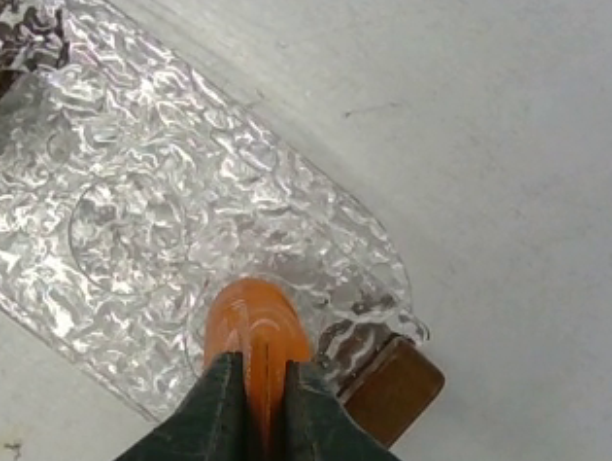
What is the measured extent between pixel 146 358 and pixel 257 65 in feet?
0.39

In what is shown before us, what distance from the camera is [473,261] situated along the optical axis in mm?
302

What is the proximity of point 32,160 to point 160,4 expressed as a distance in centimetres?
7.5

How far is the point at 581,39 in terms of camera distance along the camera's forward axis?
0.983 feet

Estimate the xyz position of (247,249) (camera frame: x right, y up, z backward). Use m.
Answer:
(-0.022, -0.008, -0.291)

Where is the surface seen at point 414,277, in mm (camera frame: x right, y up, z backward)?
(42, -18, -300)

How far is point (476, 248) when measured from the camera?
0.989 ft

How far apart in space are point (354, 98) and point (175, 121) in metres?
0.07

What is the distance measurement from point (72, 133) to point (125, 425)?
115mm

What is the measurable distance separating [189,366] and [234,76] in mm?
112

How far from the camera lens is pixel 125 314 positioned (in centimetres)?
29.1

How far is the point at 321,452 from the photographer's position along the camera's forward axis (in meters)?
0.09

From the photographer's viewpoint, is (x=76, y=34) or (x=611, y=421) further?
(x=611, y=421)

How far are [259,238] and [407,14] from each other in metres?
0.10

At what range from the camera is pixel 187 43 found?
0.29m

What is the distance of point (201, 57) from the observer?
0.29 metres

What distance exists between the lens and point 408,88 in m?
0.30

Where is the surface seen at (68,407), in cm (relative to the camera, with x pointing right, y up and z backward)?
(-9.3, -7.0, -29.4)

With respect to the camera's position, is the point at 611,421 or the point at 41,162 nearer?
the point at 41,162

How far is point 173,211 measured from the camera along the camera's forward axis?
0.29 meters
